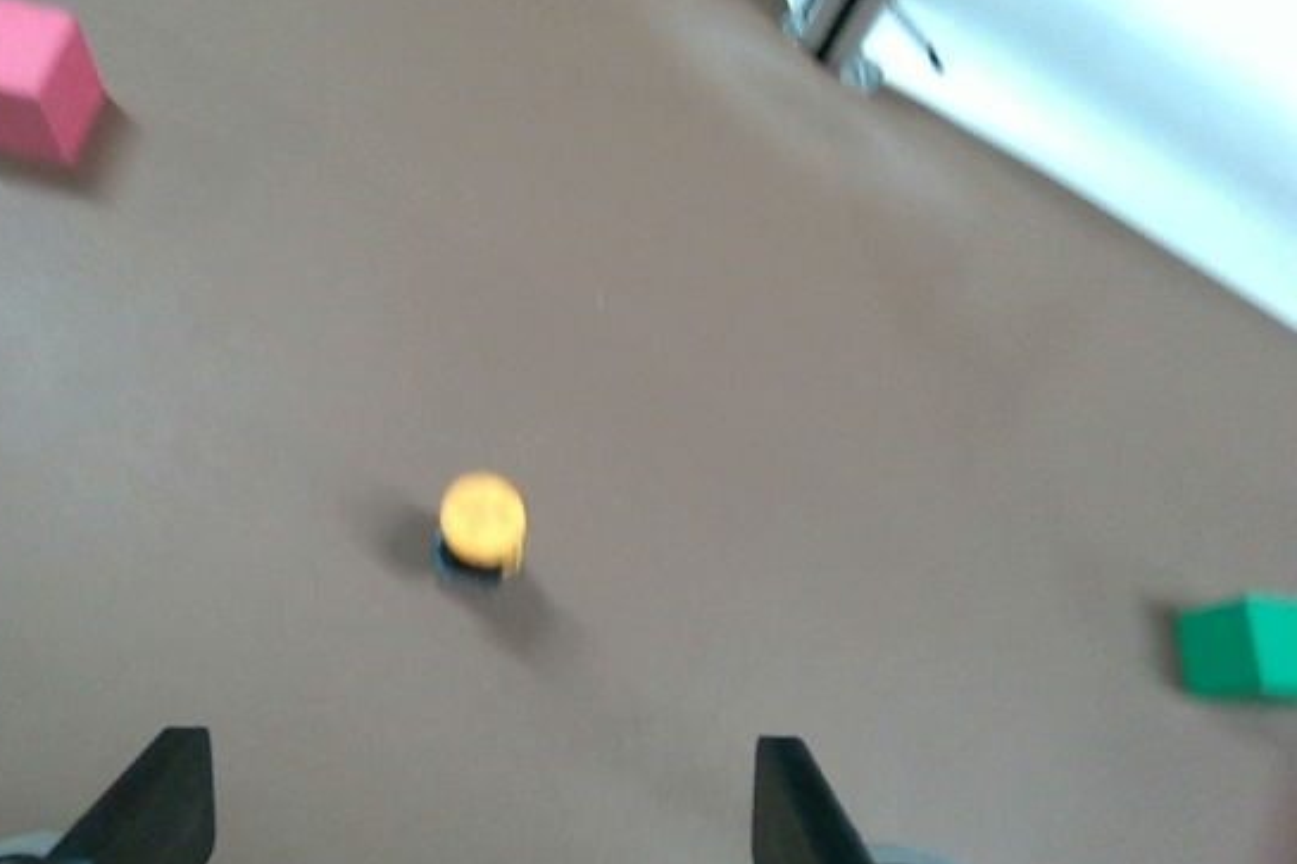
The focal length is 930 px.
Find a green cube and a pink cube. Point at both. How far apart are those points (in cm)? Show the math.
Green cube: at (1241, 641), depth ≈ 49.1 cm
Pink cube: at (8, 65), depth ≈ 48.1 cm
Difference across the image ≈ 72.4 cm
Depth difference = 49.1 - 48.1 = 1.0 cm
Straight-line distance = √(difference across the image² + depth difference²) = √(72.4² + 1.0²) = 72.4 cm
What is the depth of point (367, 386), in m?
0.507
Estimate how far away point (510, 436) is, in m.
0.508
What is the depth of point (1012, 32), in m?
0.703
